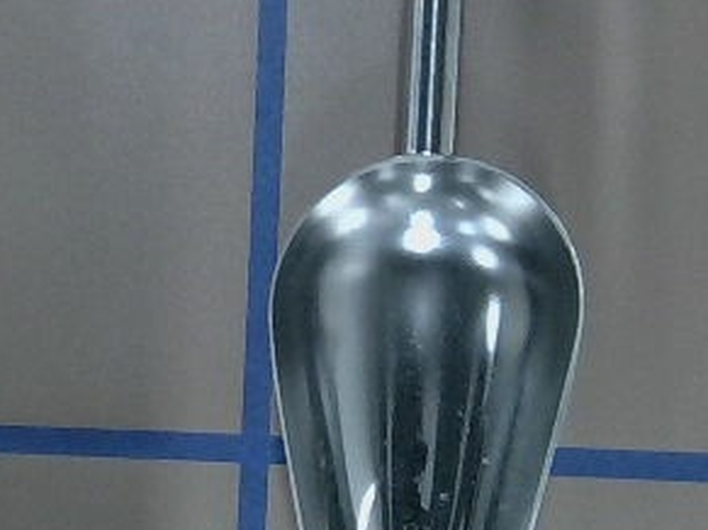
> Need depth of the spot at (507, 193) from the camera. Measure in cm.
35.5 cm.
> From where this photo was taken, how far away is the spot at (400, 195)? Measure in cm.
35.5 cm.
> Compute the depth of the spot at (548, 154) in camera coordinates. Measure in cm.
41.1 cm.
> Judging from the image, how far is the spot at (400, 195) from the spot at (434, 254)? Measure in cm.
2.1 cm.
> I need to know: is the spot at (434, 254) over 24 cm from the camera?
Yes.
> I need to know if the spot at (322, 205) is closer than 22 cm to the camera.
No.
